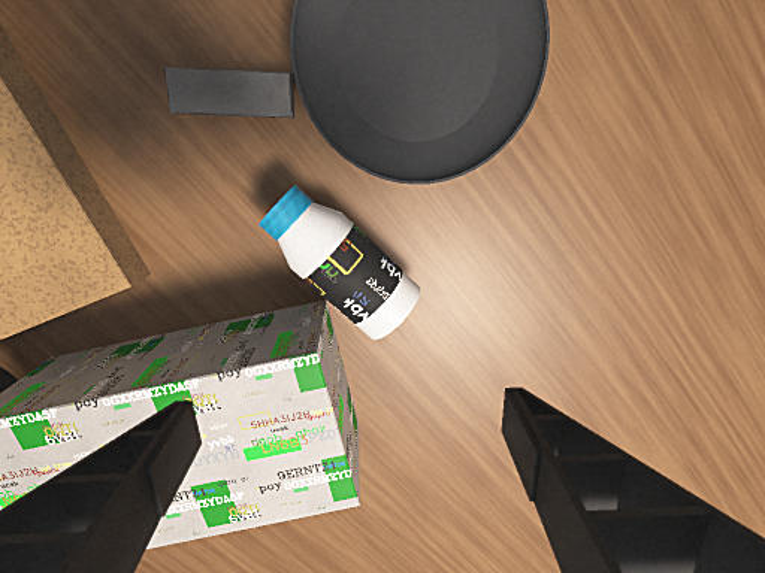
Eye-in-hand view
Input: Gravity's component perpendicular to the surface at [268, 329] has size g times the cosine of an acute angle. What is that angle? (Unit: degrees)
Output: 90
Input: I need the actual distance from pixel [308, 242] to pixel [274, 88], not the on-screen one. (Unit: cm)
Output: 8
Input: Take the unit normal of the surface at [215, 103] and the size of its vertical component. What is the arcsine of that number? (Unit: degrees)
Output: 90
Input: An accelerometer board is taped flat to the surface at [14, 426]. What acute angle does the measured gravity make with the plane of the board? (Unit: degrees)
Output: 89
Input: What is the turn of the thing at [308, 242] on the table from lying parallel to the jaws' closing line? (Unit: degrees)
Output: 47
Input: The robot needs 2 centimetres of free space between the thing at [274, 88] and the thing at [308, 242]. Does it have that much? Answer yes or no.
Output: Yes.
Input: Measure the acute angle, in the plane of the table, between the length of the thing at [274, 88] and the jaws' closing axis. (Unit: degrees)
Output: 4
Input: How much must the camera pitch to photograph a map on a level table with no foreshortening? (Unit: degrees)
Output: 19
